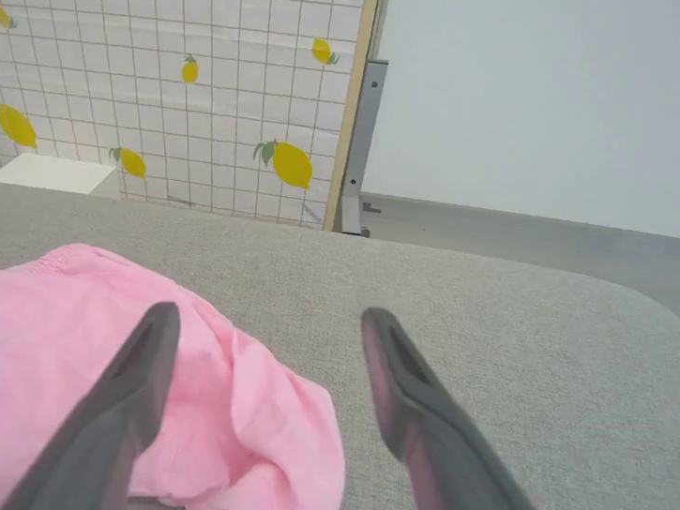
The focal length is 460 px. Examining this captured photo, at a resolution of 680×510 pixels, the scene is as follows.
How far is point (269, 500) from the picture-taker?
0.545ft

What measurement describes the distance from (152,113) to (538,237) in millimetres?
938

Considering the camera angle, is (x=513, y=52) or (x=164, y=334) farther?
(x=513, y=52)

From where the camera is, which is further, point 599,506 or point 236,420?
point 599,506

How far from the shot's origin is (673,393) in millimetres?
362

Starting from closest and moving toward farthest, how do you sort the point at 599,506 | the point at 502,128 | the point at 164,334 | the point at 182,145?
the point at 164,334 → the point at 599,506 → the point at 182,145 → the point at 502,128

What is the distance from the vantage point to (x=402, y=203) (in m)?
1.190

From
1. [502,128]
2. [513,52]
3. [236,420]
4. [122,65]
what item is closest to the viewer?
[236,420]

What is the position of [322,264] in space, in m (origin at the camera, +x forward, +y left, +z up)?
(0.396, 0.015, -0.009)

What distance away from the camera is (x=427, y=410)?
0.079 metres

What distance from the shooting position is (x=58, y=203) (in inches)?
15.77

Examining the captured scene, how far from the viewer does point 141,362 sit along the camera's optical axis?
3.22 inches

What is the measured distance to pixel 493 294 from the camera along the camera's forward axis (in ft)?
1.356

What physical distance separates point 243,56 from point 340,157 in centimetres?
25.4

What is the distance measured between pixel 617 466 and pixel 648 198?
102.4cm

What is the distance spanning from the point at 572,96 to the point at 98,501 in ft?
3.717

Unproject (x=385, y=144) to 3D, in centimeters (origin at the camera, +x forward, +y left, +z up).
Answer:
(108.3, -9.9, 24.6)

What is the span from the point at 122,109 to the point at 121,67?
3.08 inches

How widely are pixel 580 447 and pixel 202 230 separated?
0.319m

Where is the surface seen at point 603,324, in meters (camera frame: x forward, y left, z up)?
(0.411, -0.209, -0.057)

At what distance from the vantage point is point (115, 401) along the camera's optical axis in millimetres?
72

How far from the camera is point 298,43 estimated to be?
79.2 centimetres

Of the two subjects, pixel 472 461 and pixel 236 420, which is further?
pixel 236 420
